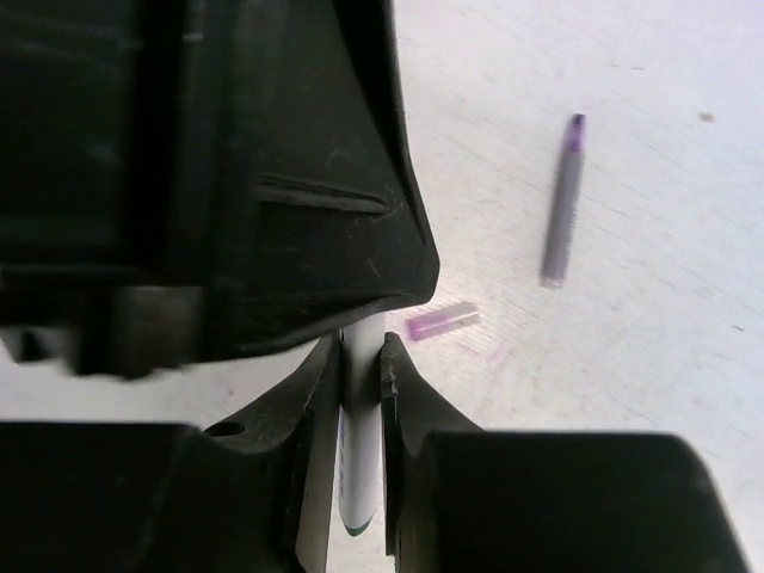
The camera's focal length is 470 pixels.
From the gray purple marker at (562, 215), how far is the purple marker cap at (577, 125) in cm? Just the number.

5.7

